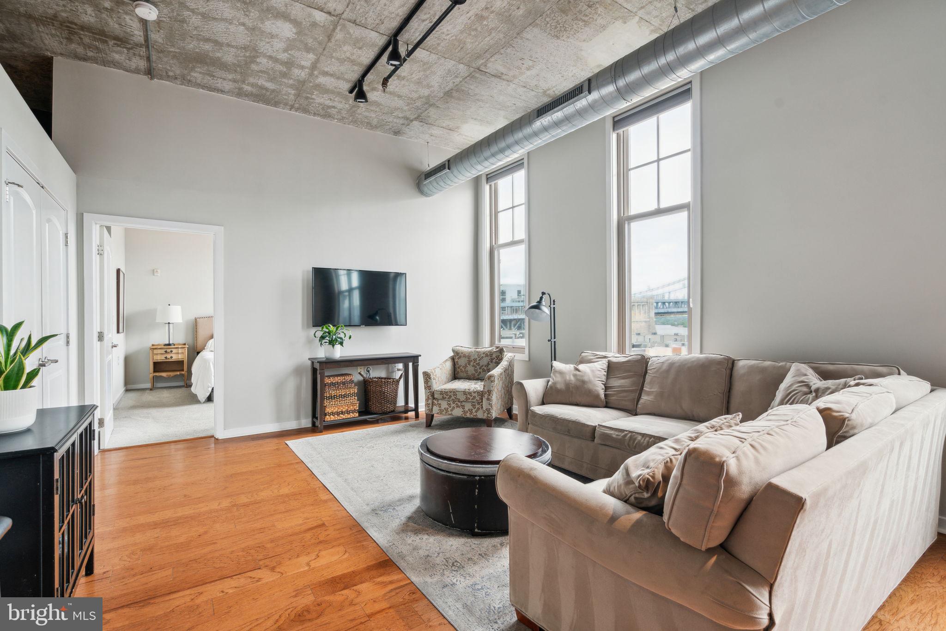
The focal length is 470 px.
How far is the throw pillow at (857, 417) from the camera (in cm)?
163.1
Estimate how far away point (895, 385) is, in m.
2.135
